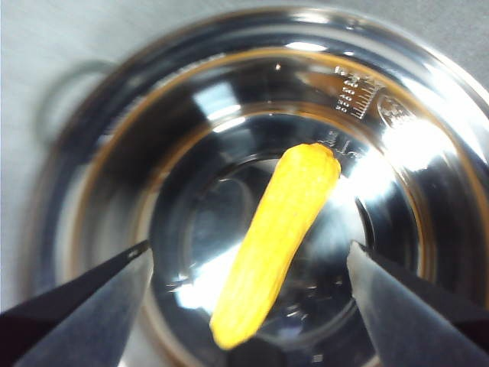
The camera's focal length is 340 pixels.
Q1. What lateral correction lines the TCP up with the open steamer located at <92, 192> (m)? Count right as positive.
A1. -0.09

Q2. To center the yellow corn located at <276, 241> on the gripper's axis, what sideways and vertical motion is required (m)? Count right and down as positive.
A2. (0.02, 0.03)

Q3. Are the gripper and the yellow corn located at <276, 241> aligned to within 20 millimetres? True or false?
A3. false

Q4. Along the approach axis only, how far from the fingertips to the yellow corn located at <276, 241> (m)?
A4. 0.06

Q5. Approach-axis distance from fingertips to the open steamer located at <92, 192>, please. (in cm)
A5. 6

